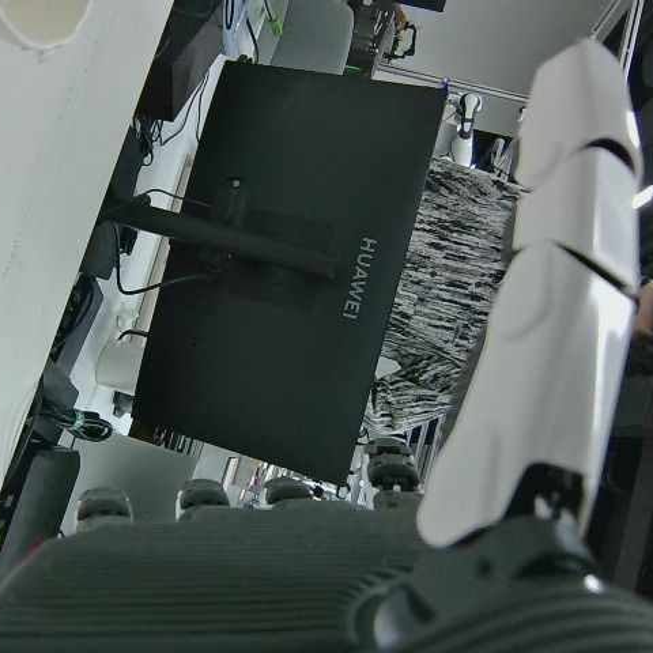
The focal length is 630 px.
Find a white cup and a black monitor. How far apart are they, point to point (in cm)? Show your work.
White cup: at (44, 30), depth: about 29.4 cm
Black monitor: at (313, 159), depth: about 84.4 cm
Difference across the image: about 20.9 cm
Depth difference = 84.4 - 29.4 = 55.0 cm
Straight-line distance = sqrt(difference across the image^2 + depth difference^2) = sqrt(20.9^2 + 55.0^2) = 58.8 cm
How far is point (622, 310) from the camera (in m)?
0.086
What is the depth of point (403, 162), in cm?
81.5
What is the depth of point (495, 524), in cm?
8.0
